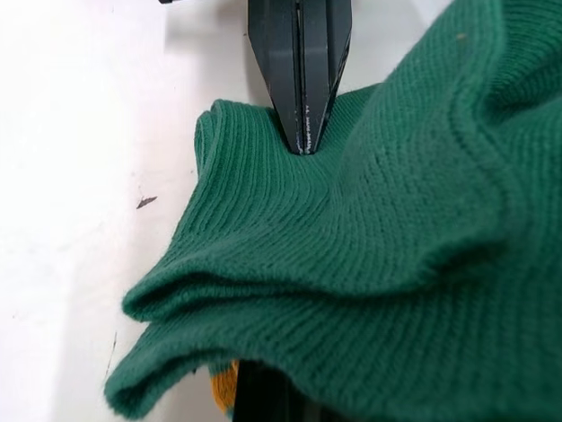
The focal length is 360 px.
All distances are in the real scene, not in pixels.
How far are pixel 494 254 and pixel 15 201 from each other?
0.135m

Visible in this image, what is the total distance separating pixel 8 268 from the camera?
0.336 ft

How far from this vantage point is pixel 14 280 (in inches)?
3.96

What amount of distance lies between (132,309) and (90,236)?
0.049 meters

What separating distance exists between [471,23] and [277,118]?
62 millimetres

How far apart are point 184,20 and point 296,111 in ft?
0.257

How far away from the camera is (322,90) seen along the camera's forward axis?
0.111 meters

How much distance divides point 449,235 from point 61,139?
12.8 centimetres

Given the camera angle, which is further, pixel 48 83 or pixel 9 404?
pixel 48 83

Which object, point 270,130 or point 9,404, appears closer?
point 9,404

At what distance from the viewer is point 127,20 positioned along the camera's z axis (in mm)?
156

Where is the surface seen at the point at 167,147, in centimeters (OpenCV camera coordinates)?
(-3.8, -2.1, 12.0)

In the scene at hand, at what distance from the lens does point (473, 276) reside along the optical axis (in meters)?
0.064

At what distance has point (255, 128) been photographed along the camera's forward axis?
11.4 cm

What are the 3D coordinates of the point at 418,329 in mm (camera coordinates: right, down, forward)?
(24, 20, 61)

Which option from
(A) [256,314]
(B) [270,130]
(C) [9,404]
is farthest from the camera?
(B) [270,130]

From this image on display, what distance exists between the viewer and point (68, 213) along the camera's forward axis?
11.1 centimetres

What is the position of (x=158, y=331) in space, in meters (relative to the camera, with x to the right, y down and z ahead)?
(-0.023, 0.022, 0.065)

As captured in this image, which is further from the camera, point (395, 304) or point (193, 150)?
point (193, 150)

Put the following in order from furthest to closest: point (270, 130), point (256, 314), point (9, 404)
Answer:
point (270, 130)
point (9, 404)
point (256, 314)

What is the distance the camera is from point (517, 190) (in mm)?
66

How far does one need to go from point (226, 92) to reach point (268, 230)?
0.072 m

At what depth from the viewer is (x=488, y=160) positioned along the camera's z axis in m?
0.068
